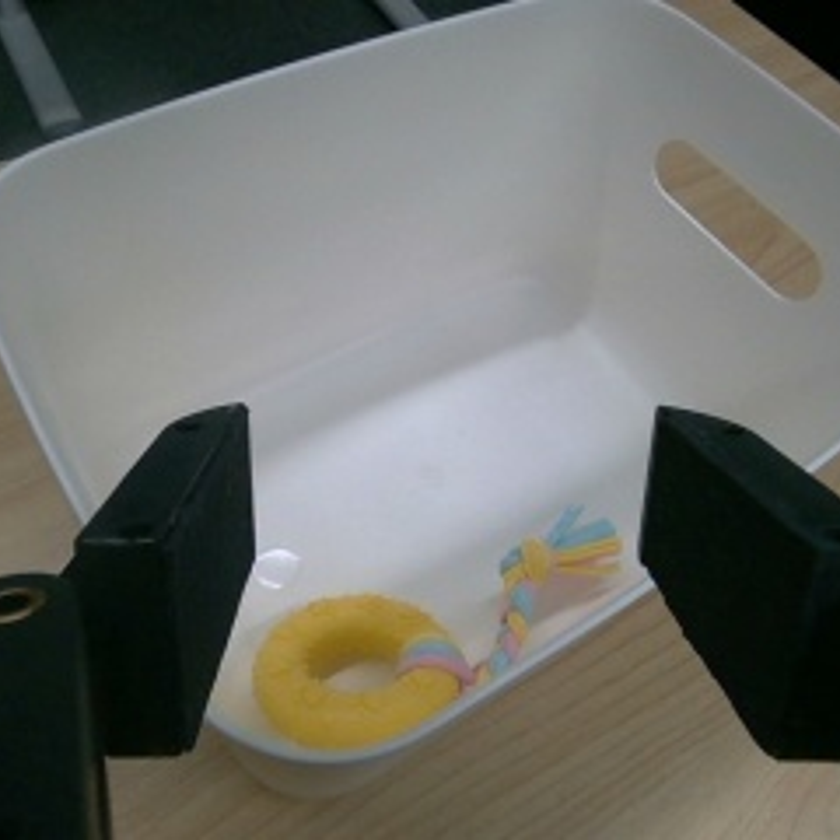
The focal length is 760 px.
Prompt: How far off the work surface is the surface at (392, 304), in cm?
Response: 2.0 cm.

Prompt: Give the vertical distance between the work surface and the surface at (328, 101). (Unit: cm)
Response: 13.4 cm.

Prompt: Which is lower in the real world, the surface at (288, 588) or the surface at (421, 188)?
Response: The surface at (288, 588).

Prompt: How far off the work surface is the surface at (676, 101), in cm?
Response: 12.3 cm.

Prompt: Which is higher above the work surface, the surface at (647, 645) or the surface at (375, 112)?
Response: The surface at (375, 112).

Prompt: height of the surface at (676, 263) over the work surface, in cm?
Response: 6.7 cm.

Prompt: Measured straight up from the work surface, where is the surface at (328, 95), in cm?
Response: 13.6 cm.

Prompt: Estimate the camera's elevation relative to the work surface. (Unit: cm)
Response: 29.4 cm.

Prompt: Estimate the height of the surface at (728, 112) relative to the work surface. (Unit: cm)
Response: 13.1 cm.

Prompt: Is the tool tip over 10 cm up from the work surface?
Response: Yes.

